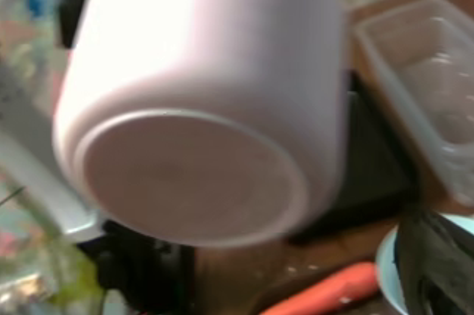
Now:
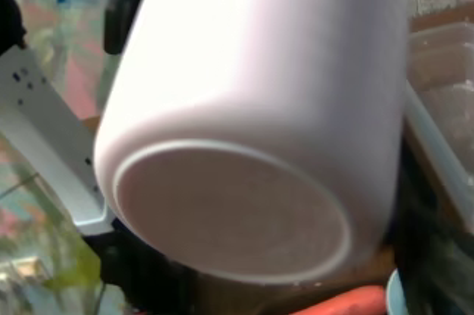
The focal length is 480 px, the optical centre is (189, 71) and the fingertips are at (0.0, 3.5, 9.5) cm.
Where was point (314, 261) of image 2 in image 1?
[271, 216]
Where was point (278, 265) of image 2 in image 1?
[242, 226]
